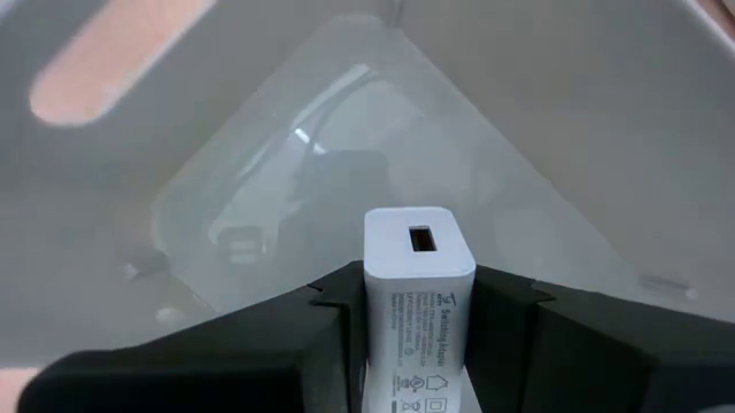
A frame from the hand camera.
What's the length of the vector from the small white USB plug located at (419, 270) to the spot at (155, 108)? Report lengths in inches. 5.0
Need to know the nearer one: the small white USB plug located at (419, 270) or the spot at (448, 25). small white USB plug located at (419, 270)
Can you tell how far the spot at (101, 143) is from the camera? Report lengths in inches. 5.6
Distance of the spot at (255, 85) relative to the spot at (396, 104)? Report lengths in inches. 2.3
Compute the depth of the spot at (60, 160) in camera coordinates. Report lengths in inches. 5.6
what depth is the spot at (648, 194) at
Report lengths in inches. 6.2
